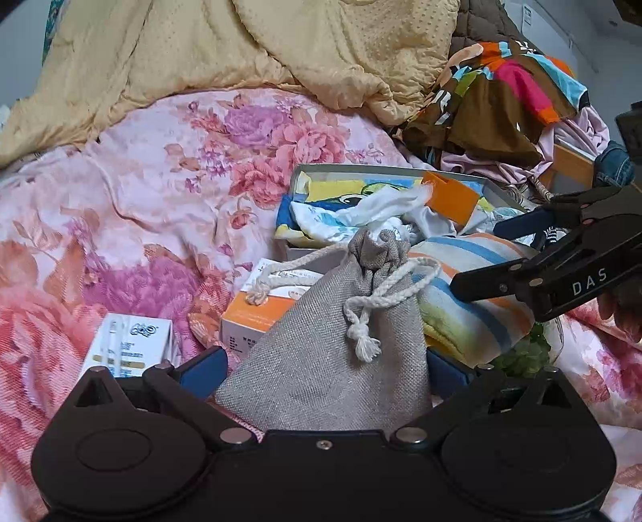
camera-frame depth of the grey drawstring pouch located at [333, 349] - 147 millimeters
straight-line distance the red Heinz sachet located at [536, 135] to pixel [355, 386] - Not in the image
